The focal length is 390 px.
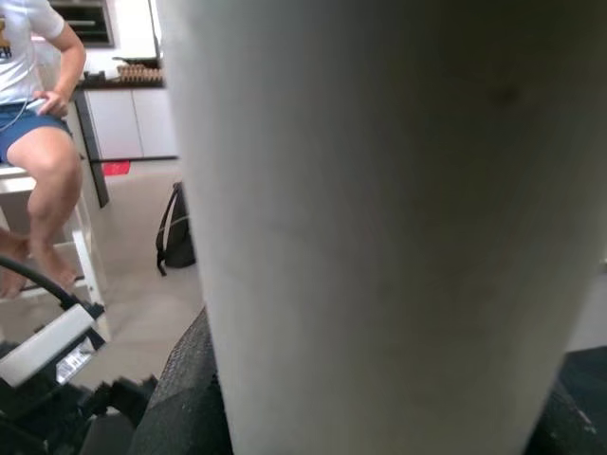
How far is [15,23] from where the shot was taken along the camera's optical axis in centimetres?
105.8

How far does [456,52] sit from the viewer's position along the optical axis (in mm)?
38

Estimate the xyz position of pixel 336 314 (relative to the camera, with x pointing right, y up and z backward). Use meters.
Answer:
(0.004, -0.012, -0.051)

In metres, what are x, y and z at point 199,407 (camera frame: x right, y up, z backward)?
(-0.017, -0.029, -0.062)

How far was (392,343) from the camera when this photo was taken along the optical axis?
0.05 metres

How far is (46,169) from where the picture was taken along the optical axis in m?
1.02

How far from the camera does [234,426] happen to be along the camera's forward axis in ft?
0.21

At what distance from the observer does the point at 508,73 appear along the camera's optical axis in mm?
39

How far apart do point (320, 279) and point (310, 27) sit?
0.096 ft

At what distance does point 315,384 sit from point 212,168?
0.03m

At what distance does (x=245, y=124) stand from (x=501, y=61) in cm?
2.8

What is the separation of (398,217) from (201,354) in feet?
0.14

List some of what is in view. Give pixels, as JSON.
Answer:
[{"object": "person", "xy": [38, 124]}]

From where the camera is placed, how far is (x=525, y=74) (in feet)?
0.13

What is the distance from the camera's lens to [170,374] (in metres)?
0.07
